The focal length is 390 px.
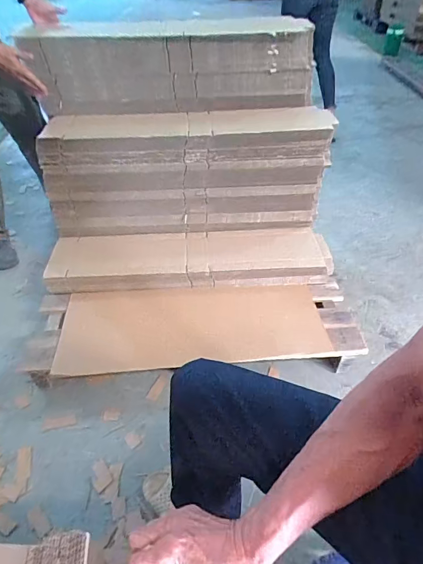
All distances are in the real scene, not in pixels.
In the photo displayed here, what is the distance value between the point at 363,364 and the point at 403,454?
2.863 ft

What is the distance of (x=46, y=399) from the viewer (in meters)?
1.075

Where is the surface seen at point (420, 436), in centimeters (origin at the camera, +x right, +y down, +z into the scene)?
(19.6, 14.5, 36.2)

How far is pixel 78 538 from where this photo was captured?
0.427m

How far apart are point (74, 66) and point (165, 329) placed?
35.32 inches

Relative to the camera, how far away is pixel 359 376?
1.171 m

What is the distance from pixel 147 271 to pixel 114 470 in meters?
0.602

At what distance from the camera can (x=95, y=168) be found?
125.9 cm

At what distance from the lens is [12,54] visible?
1.112 m

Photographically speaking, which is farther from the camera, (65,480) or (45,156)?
(45,156)

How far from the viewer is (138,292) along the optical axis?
1228 millimetres

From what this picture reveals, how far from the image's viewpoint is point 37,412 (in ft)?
3.457

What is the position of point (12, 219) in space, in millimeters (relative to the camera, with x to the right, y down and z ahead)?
(-912, -286, 1765)

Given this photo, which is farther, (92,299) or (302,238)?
(302,238)

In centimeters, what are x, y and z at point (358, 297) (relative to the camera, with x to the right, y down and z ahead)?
(53.5, 5.7, 140.8)

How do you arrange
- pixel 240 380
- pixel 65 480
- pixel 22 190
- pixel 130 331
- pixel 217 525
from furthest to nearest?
pixel 22 190 → pixel 130 331 → pixel 65 480 → pixel 240 380 → pixel 217 525

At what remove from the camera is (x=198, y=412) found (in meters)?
0.542

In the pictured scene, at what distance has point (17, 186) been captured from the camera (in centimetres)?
201.1

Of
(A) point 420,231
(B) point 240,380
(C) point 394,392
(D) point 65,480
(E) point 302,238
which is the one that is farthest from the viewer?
(A) point 420,231

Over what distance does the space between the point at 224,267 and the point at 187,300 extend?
164mm

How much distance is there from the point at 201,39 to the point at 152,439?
1.208m

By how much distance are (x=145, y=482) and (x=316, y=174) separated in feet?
3.543

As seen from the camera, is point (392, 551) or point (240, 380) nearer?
point (392, 551)
